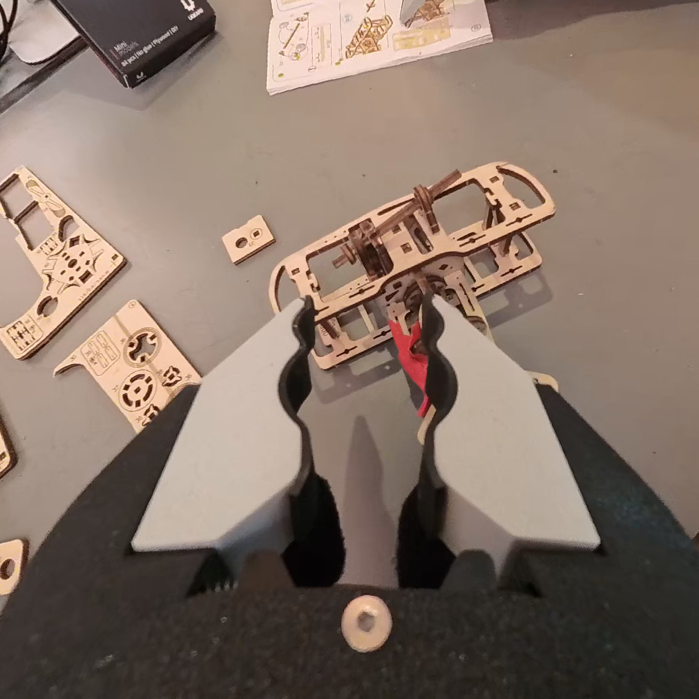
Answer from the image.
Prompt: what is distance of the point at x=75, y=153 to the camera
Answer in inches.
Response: 13.5in

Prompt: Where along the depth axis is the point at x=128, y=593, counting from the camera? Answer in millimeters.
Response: 59mm

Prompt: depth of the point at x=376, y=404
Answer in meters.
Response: 0.204m

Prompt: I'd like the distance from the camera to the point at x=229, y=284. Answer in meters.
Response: 0.254m

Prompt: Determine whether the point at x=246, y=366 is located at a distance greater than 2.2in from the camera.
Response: Yes

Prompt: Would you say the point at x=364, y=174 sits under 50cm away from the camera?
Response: Yes

